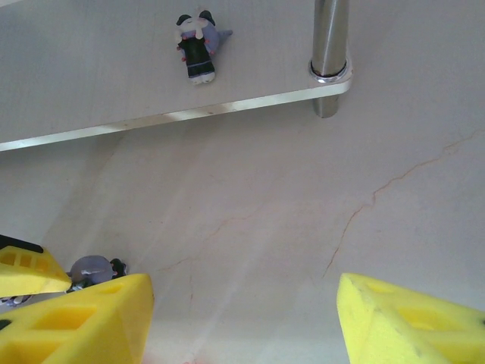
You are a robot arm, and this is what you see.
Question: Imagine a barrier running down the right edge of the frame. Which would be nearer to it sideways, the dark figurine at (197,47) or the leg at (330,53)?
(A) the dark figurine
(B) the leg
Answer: B

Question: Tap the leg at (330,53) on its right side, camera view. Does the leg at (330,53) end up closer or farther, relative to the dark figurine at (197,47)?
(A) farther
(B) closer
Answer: B

